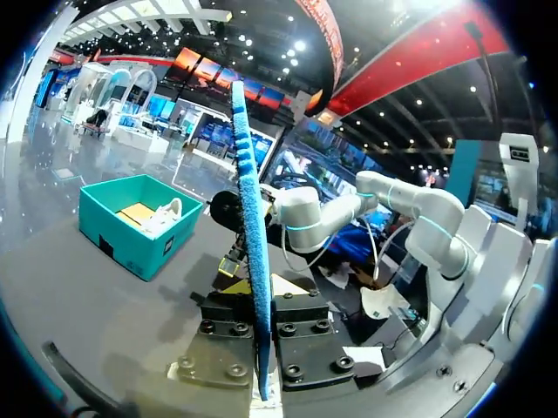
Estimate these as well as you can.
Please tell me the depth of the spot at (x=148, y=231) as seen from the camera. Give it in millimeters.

439 mm

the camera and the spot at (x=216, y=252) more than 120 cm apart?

no

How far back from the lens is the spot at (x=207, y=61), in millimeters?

5390 mm

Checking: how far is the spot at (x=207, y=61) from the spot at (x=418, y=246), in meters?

8.441 m

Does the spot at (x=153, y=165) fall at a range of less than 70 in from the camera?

no

